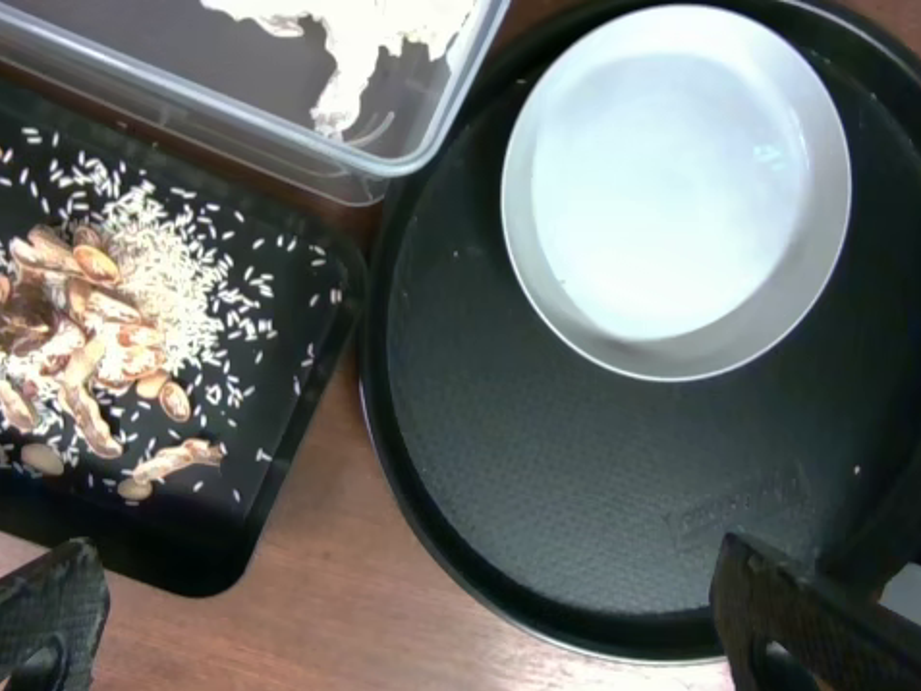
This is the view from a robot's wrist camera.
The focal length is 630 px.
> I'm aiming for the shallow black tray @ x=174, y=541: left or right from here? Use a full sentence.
Horizontally, the shallow black tray @ x=174, y=541 is offset from the gripper to the left.
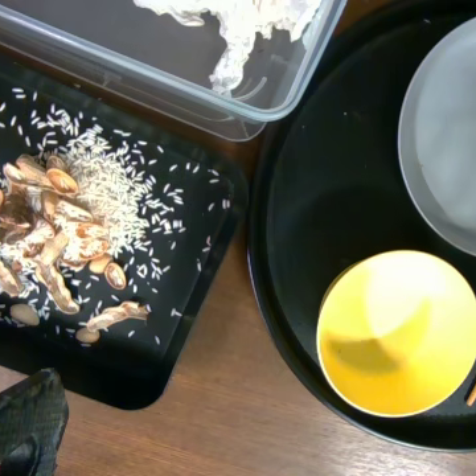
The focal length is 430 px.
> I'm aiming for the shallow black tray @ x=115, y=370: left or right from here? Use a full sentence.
Horizontally, the shallow black tray @ x=115, y=370 is offset from the gripper to the left.
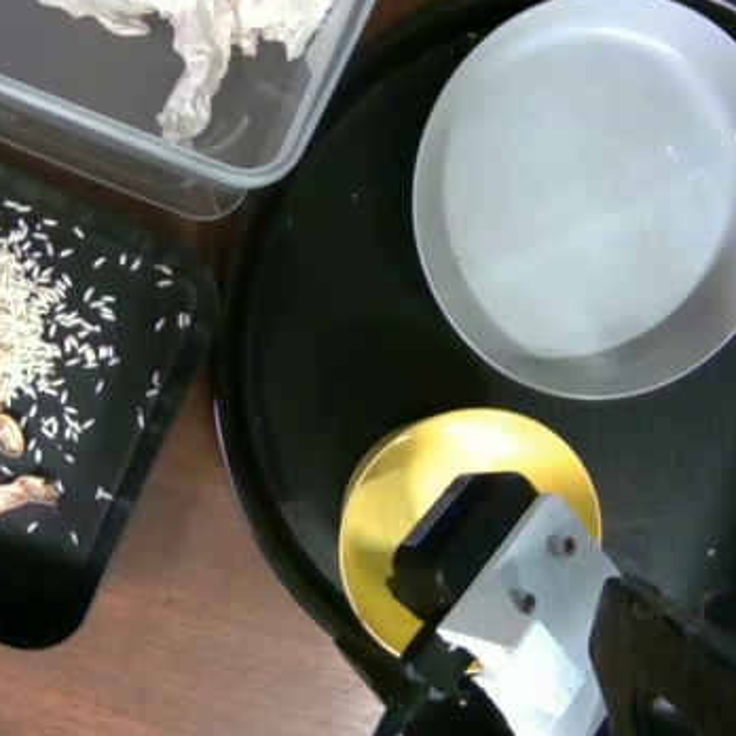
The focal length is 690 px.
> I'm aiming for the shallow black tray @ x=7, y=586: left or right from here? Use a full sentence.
Horizontally, the shallow black tray @ x=7, y=586 is offset from the gripper to the left.
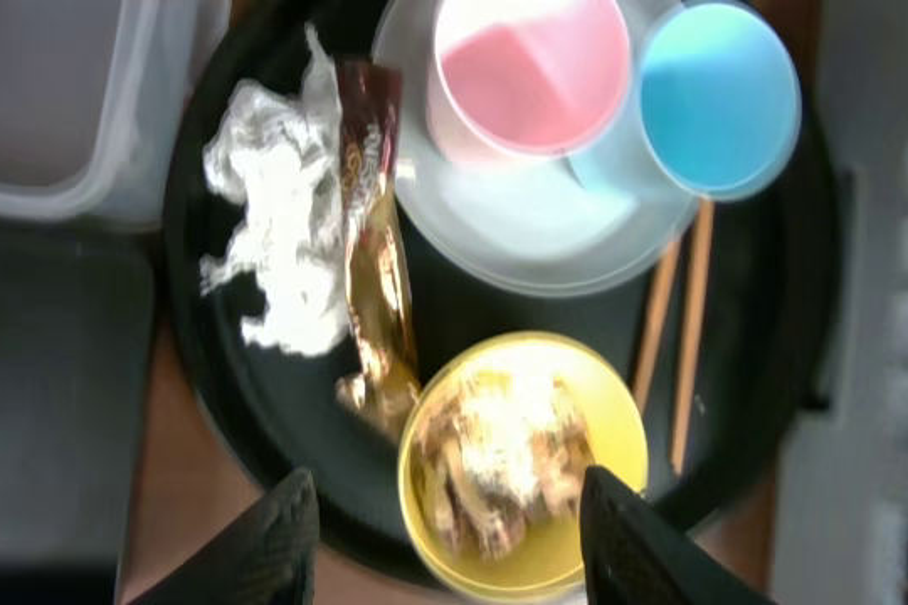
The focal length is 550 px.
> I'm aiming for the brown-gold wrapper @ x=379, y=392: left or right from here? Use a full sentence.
Horizontally, the brown-gold wrapper @ x=379, y=392 is offset from the gripper to the left.
